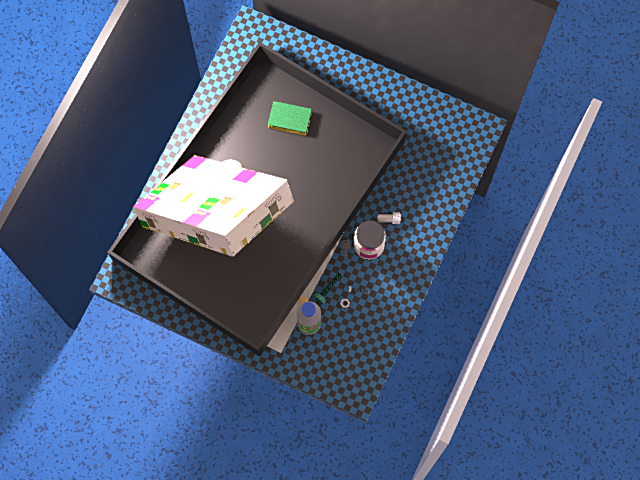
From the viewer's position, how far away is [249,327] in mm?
3022

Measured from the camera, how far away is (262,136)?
314.3 cm

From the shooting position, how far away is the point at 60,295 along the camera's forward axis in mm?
3520

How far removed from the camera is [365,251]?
9.847 feet

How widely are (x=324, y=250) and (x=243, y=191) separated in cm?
23.7

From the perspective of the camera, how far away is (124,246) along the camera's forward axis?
3.061 meters

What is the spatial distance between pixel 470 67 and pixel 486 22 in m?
0.253

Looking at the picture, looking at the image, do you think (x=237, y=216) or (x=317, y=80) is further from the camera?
(x=317, y=80)

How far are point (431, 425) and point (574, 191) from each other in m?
0.796

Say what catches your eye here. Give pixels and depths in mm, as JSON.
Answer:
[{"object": "sponge", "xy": [290, 118], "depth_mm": 3127}, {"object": "box", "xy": [214, 204], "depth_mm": 2884}]

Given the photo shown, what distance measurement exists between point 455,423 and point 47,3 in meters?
2.061

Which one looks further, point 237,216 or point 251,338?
point 251,338

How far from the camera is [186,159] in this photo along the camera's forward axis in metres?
3.113

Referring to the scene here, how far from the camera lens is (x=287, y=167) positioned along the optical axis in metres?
3.122

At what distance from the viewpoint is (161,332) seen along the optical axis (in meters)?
3.803

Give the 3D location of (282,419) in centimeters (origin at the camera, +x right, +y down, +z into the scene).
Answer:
(-10.3, 49.3, 373.6)

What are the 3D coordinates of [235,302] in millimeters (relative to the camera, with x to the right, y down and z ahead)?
(-189, 139, 3037)

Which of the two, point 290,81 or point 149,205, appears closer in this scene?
point 149,205
